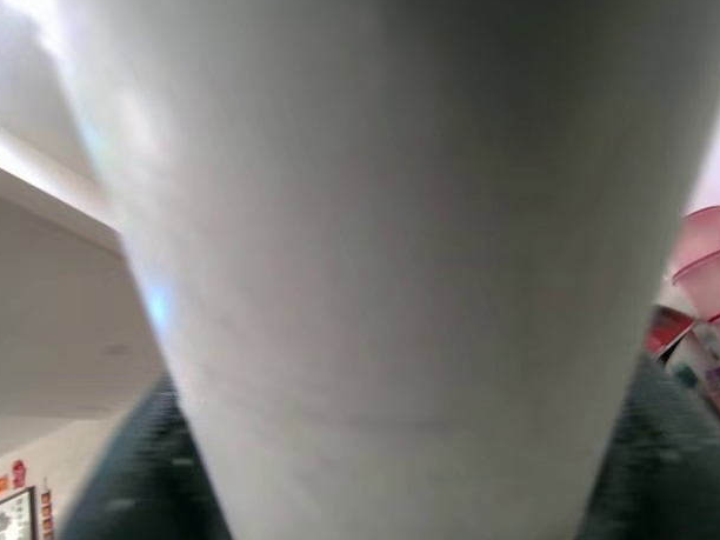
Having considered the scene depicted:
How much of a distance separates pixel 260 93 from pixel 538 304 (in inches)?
1.42

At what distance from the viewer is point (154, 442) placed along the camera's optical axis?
0.225 feet

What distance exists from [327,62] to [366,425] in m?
0.04

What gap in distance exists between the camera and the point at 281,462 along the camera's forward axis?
6.5 centimetres

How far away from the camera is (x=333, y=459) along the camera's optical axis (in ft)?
0.20

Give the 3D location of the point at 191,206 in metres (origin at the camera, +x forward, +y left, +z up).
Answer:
(0.053, 0.019, 0.007)

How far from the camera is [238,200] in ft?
0.17

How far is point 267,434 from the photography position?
0.211 feet

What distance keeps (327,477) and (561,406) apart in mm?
32

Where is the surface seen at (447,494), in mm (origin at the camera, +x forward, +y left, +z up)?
(62, -11, -29)

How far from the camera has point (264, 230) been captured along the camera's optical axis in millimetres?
52

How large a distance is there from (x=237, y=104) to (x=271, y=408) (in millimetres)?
38

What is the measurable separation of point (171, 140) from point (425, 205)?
2.8 centimetres

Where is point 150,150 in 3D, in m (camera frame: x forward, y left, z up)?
(0.053, 0.024, 0.013)

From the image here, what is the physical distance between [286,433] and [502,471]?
0.03 meters

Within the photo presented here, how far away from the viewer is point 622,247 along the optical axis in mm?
51

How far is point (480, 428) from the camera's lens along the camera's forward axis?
0.06 metres

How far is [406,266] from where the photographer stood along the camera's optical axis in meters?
0.05
